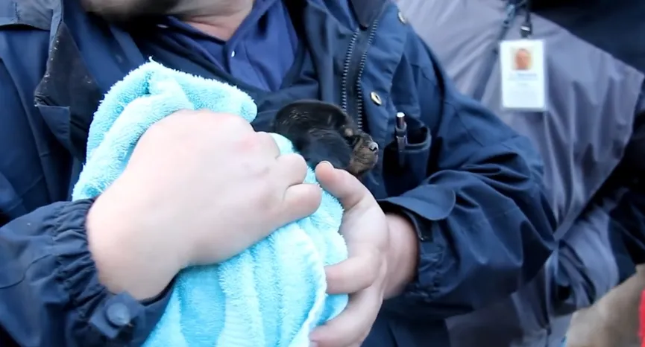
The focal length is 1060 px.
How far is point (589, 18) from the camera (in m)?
1.30
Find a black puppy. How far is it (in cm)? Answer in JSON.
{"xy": [326, 135], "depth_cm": 79.0}
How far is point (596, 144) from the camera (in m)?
1.28
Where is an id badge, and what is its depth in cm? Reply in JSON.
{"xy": [523, 74], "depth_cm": 126.9}
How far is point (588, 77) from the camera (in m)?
1.27
